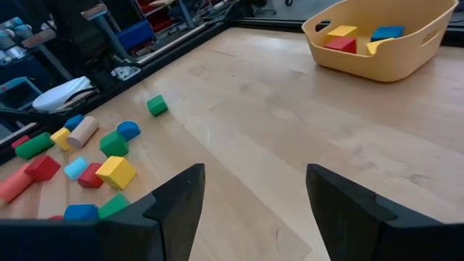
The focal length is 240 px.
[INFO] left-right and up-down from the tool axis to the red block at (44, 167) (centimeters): left 32; down 13
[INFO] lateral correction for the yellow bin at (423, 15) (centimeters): right 22
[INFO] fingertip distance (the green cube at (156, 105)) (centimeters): 34
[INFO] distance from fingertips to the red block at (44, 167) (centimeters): 42
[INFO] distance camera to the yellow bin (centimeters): 28
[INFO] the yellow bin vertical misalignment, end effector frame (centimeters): up 9
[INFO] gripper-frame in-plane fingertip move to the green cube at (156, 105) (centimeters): left 14; down 5
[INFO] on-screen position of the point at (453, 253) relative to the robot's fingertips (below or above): below
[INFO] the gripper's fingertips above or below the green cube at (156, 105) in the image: below
